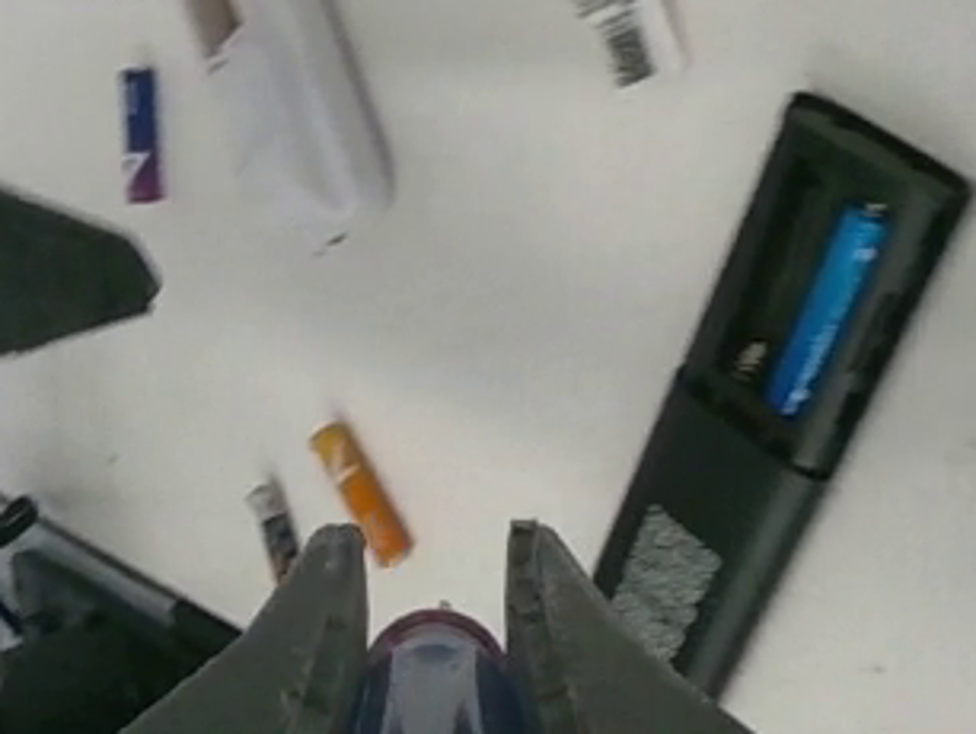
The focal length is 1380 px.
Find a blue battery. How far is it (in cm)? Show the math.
Position in the image: (862, 228)
Endpoints: (780, 414), (869, 212)
Size in pixels = √((869 − 780)² + (414 − 212)²) = 221 px
Actual size ≈ 4.1 cm
Depth = focal length × actual size / size in pixels = 1380 × 4.1 / 221 = 25.6 cm
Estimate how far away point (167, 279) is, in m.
0.456
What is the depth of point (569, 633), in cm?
10.7
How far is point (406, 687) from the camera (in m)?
0.106
